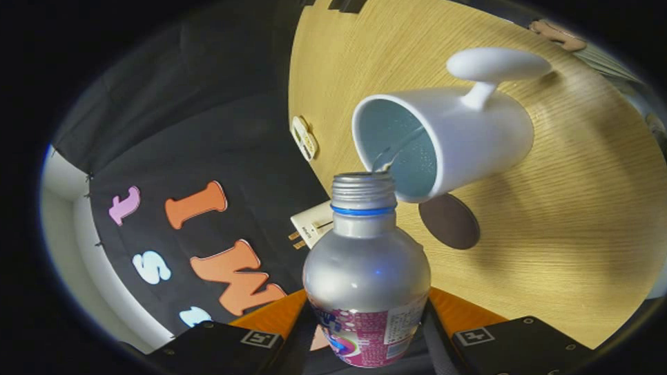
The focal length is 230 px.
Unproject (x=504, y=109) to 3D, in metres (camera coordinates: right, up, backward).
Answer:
(0.087, 0.051, -0.087)

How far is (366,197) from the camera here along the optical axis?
90 millimetres

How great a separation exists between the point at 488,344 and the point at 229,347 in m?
0.097

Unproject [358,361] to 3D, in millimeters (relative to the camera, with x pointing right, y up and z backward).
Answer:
(12, -122, -99)

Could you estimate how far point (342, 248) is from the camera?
0.311 ft

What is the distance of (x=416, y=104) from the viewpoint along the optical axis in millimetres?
83

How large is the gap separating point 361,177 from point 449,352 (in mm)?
89

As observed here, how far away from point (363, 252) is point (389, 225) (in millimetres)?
18

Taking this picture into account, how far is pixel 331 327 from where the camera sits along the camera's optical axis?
95 millimetres

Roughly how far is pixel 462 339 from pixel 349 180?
86 millimetres

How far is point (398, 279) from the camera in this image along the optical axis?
8.4 centimetres

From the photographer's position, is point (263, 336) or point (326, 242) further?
point (326, 242)

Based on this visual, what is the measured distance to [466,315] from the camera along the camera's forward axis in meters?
0.077

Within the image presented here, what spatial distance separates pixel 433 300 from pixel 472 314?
1.02 inches

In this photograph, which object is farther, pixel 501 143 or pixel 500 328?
pixel 501 143

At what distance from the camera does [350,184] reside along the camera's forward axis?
0.301 feet

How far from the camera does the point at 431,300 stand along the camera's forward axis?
0.102 metres

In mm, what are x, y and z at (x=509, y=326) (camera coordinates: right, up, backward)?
(70, -63, -53)

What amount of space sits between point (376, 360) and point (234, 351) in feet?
0.294

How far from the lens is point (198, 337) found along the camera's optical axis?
0.200 feet

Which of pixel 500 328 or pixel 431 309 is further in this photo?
pixel 431 309
